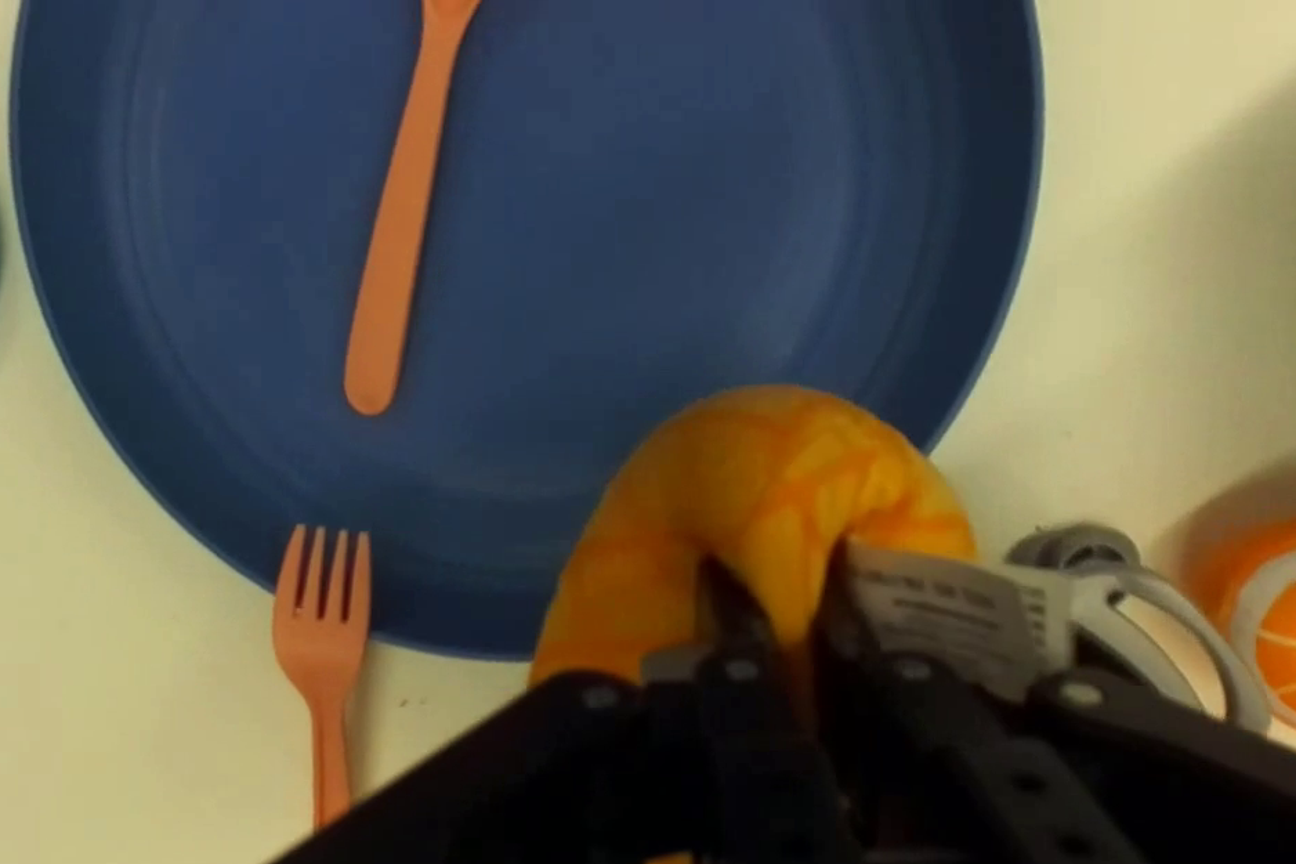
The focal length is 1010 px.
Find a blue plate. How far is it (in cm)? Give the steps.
Pixel: (654, 234)
Edges: (49, 330), (999, 330)
Size in pixels = 999 − 49 = 950 px
True size ≈ 23.7 cm
Distance = focal length × true size / size in pixels = 1010 × 23.7 / 950 = 25.2 cm
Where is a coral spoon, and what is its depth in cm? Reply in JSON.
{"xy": [398, 250], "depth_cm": 26.9}
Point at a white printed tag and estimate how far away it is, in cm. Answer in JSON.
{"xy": [955, 607], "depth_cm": 13.5}
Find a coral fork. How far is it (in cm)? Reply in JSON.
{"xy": [326, 633], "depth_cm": 26.0}
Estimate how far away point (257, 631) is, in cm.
30.5
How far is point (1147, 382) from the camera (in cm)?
27.1
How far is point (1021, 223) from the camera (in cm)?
23.7
